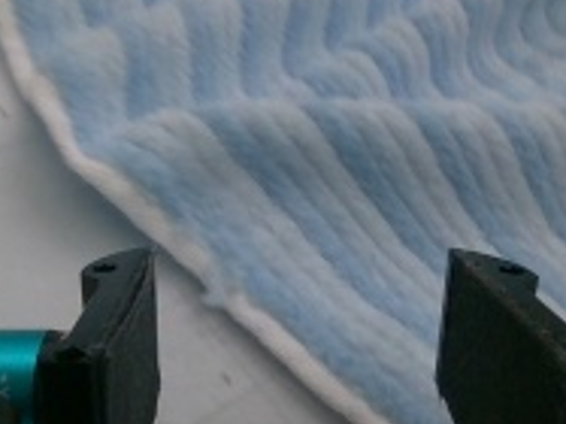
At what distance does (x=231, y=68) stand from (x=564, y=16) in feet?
0.464

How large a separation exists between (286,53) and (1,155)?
87 mm

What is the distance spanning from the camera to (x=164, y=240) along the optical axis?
0.139 meters

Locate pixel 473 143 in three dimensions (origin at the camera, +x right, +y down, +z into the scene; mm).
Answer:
(48, -17, 172)

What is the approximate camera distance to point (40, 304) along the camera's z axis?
127 mm

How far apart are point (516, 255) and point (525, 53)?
9.7cm

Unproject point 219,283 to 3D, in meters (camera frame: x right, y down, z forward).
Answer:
(-0.013, 0.015, 0.137)

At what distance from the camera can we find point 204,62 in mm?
181

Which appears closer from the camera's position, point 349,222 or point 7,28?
point 349,222

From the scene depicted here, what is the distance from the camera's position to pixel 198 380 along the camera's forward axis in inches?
4.89

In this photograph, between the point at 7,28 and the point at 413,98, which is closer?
the point at 7,28

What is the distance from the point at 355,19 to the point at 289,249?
0.098 m

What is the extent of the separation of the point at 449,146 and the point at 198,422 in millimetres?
94

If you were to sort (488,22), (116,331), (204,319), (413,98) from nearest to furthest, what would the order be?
(116,331)
(204,319)
(413,98)
(488,22)

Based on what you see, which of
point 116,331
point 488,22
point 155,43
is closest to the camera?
point 116,331

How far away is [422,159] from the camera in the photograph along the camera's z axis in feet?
0.543

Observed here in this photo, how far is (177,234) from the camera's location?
13.9 cm

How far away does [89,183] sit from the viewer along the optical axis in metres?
0.143

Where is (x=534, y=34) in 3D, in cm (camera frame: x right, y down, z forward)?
(8.8, -6.2, 24.3)

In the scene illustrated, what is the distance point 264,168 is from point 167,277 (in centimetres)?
3.4

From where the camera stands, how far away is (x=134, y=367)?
0.079m

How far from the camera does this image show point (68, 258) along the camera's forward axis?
136mm
